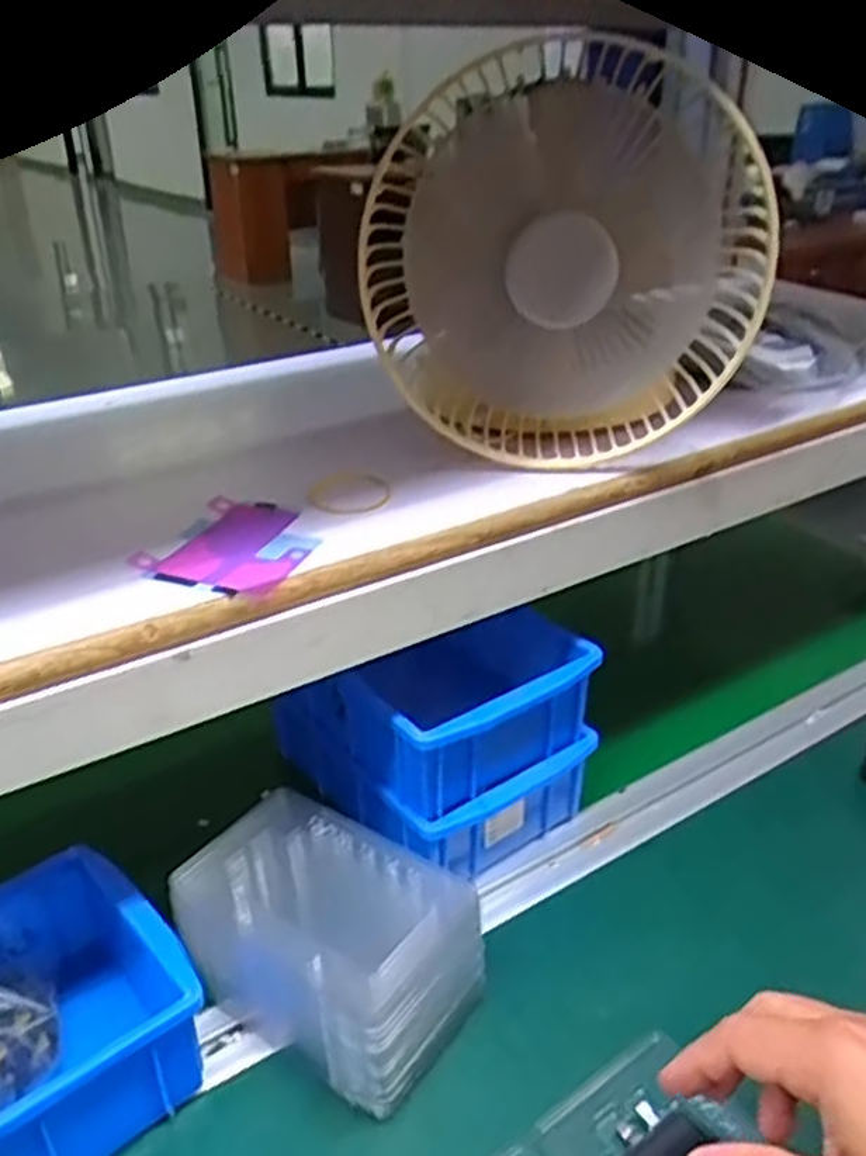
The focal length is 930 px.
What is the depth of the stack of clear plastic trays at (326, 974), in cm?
46.9
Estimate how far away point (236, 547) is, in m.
0.425
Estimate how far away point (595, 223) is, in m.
0.444
